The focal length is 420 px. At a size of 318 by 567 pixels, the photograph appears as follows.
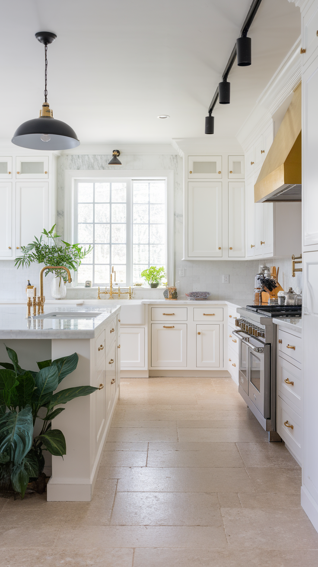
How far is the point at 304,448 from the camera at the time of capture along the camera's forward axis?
2.13 m

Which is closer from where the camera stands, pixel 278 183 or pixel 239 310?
pixel 278 183

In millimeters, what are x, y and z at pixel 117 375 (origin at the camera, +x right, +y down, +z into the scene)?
(-383, 852, 3863)

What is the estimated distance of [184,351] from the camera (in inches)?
192

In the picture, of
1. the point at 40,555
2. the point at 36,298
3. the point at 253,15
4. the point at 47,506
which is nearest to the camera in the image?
the point at 40,555

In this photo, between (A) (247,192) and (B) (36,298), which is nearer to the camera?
(B) (36,298)

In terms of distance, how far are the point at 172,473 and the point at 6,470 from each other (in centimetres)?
95

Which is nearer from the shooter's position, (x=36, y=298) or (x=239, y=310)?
(x=36, y=298)

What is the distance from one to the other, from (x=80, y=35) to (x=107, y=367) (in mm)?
2279

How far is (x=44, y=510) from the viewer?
207cm

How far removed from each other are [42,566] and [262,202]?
3.41 meters

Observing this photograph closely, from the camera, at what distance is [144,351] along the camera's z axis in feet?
15.8

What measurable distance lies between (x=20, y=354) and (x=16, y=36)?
215 centimetres

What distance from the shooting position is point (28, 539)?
1.85 meters

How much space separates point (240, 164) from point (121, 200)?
5.26 ft

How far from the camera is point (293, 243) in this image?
3.79 metres

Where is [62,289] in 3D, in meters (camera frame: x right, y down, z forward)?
(-1.18, 0.07, 5.09)

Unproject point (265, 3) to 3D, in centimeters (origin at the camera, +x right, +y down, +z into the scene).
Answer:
(63, -164, 245)

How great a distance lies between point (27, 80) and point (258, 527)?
3.61 m

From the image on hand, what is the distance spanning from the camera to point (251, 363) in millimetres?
3348

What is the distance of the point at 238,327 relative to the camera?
4082 millimetres

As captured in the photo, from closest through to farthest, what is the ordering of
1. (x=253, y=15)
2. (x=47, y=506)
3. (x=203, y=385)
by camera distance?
1. (x=47, y=506)
2. (x=253, y=15)
3. (x=203, y=385)

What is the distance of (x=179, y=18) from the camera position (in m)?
2.65
